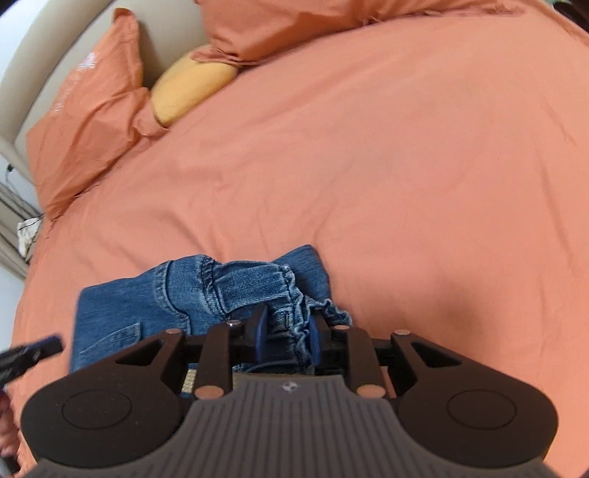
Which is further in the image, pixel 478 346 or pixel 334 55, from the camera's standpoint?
pixel 334 55

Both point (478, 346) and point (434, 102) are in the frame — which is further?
point (434, 102)

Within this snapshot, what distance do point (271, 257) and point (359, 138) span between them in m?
0.14

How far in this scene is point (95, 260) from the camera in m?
0.40

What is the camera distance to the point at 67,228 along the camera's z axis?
1.920 feet

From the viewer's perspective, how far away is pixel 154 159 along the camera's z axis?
43.5 centimetres

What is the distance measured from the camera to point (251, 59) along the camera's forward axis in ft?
1.35

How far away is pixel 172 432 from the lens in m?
0.04

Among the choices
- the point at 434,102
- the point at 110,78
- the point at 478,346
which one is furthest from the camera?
the point at 110,78

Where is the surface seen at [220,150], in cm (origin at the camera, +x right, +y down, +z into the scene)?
(-9.6, -12.9, 33.7)

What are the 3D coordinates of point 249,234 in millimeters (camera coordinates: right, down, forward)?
(-41, -13, 254)

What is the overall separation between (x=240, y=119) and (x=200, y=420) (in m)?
0.38

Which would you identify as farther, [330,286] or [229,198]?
[229,198]

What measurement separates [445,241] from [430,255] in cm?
1.6

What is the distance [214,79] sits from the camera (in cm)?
42.6

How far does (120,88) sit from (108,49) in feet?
0.43

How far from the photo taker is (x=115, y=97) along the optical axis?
43.8cm

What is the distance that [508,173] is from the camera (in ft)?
0.55

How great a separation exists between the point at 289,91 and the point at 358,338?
0.35 meters

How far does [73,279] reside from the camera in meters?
0.43

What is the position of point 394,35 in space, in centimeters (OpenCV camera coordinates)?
(15.5, -32.7, 30.6)

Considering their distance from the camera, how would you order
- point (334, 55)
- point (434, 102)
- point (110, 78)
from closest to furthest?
point (434, 102)
point (334, 55)
point (110, 78)

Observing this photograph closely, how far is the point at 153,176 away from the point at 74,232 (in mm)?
349
